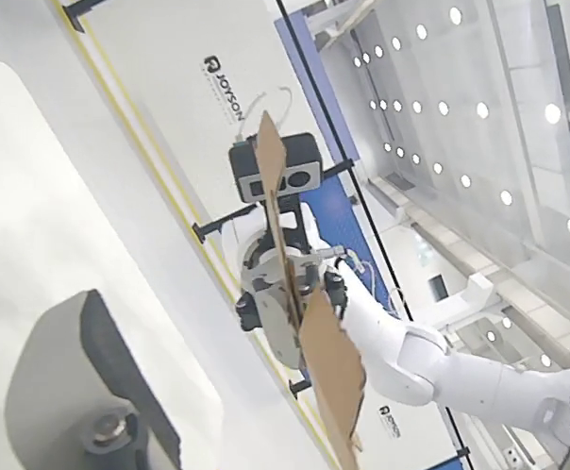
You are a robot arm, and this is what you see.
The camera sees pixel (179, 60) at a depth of 3.1 m.
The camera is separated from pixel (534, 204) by 5.9 m.
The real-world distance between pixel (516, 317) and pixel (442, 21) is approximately 4.4 m.
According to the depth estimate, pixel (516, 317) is 6.0 m from the camera.
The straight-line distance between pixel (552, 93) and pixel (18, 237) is 6.0 m.
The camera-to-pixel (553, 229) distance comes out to 5.9 m.
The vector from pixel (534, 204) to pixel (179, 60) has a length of 5.0 m.
